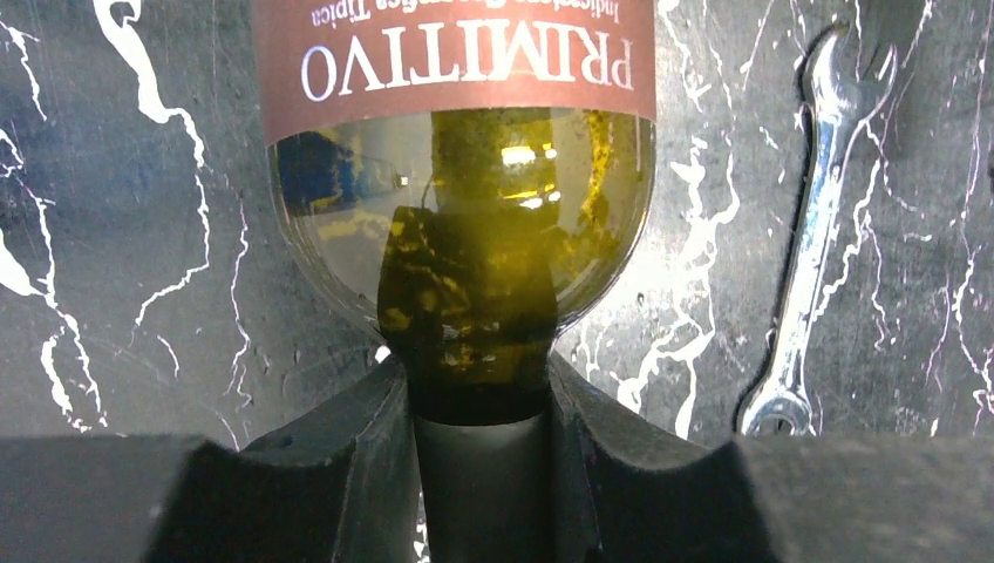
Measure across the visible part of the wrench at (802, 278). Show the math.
Real size ≈ 14.3 cm
Endpoints: (771, 422), (849, 73)
Size in the image = √((849 - 771)² + (422 - 73)²) = 358 px
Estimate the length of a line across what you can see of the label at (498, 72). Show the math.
Real size ≈ 6.5 cm
Endpoints: (259, 72), (653, 72)
Size in the image = 653 - 259 = 394 px
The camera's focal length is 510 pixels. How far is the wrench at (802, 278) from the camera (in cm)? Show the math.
Distance from the camera = focal length · real size / size in the image = 510 · 14.3 / 358 = 20.4 cm
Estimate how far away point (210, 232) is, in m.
0.169
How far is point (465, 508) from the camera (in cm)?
9.8
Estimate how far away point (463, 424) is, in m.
0.094
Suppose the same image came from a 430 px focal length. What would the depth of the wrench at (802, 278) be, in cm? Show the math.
Distance from the camera = focal length · real size / size in the image = 430 · 14.3 / 358 = 17.2 cm
